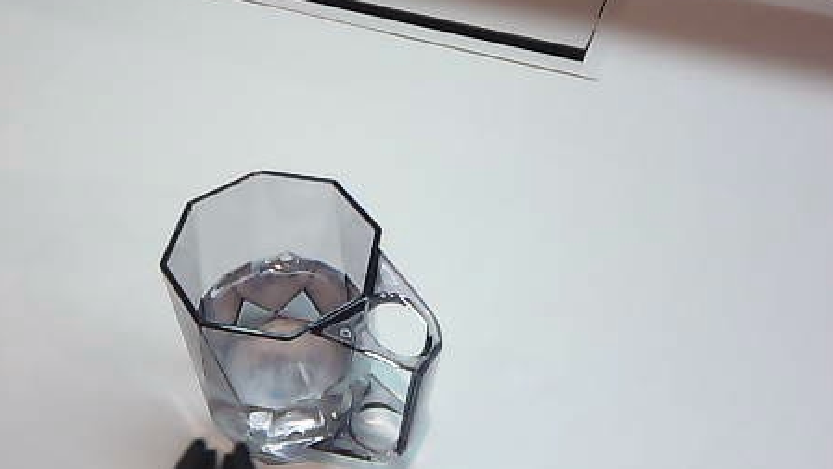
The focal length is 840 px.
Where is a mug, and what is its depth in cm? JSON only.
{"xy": [310, 338], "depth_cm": 28.7}
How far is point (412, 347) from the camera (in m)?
0.390
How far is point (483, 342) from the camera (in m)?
0.396
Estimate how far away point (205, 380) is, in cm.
35.0
